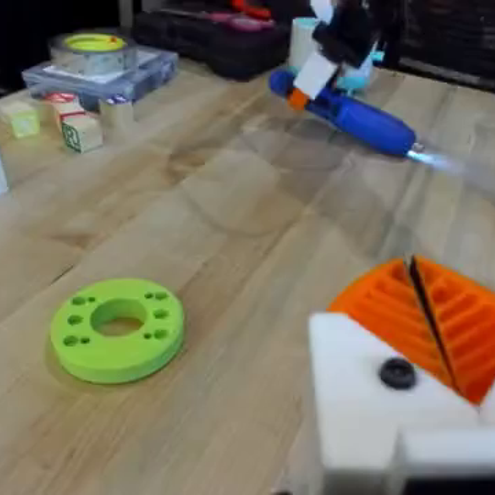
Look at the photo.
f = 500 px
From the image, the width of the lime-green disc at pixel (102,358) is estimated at 8.7 cm.
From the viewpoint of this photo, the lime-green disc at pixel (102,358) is 32.4 cm away.
